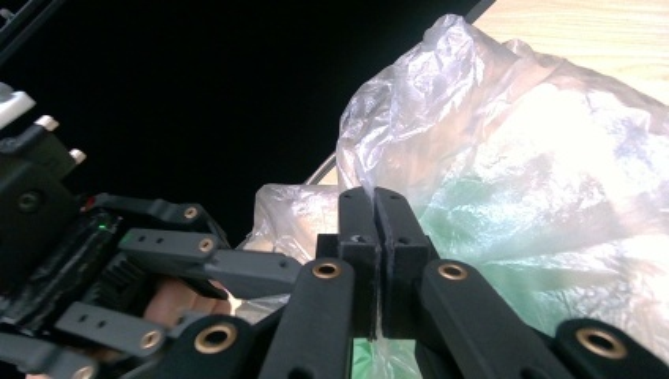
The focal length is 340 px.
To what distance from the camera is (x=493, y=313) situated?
0.195 ft

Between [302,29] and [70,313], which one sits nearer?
[70,313]

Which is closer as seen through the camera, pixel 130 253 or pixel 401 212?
pixel 401 212

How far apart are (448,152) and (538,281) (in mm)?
68

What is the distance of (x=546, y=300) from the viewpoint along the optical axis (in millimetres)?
130

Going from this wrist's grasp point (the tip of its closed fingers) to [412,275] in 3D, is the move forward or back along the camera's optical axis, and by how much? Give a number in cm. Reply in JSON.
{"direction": "back", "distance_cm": 3.2}

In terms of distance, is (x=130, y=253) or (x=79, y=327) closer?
(x=79, y=327)

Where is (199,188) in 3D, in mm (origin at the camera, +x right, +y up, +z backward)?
(-357, 1, -910)

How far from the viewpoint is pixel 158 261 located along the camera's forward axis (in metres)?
0.14

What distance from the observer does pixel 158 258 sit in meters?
0.14

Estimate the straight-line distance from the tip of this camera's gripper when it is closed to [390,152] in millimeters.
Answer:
50

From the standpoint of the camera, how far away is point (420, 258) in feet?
0.26

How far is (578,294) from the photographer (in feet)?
0.41

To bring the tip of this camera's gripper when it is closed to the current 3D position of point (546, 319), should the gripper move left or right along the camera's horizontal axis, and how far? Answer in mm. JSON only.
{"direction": "right", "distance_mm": 70}

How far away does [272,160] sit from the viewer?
0.91m

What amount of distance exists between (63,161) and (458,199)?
17.4cm

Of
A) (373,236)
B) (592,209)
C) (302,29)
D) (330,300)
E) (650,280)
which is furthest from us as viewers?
(302,29)

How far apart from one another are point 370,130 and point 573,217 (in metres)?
0.09

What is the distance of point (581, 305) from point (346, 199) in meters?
0.10

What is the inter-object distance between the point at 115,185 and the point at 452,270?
1.00 meters

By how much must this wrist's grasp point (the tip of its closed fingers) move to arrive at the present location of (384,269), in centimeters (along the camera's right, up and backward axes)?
(0.3, -1.3, 2.9)

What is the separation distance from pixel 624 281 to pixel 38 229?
8.83 inches

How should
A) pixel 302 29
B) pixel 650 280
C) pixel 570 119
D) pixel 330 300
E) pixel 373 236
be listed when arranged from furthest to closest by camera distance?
pixel 302 29 > pixel 570 119 > pixel 650 280 > pixel 373 236 > pixel 330 300

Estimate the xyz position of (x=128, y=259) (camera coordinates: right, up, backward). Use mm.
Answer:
(-89, -30, -147)

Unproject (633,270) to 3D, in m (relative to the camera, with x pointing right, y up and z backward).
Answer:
(0.107, -0.029, -0.121)

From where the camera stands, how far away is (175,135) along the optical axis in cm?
88.6

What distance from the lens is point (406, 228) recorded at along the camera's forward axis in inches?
3.41
